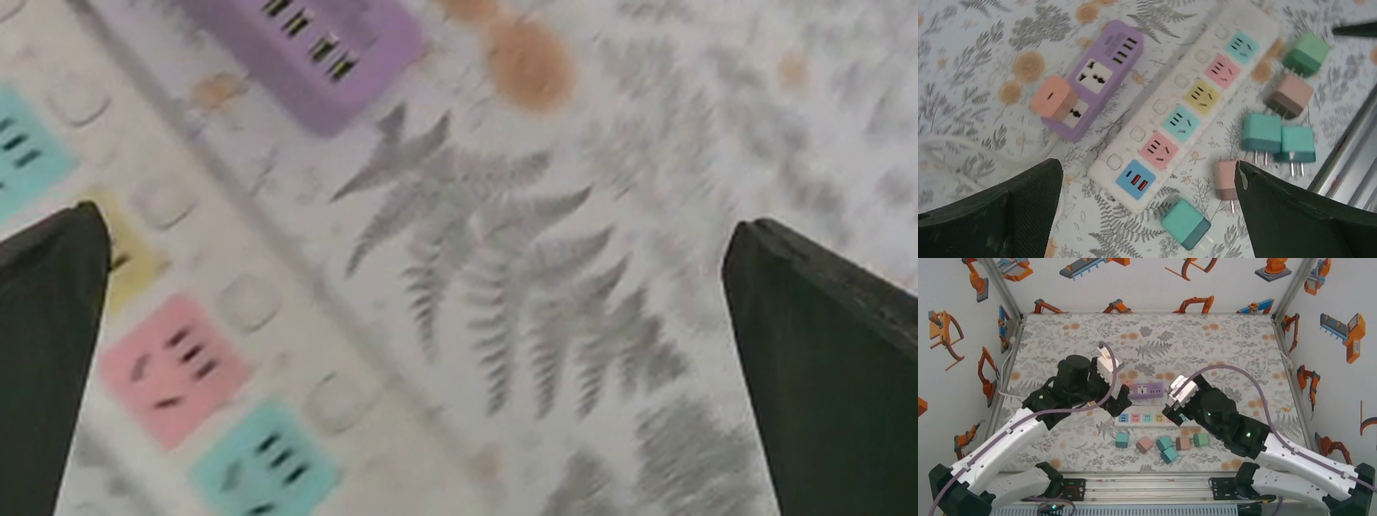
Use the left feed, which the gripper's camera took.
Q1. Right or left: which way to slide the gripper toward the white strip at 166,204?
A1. left

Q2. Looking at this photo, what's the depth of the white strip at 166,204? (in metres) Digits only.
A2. 0.333

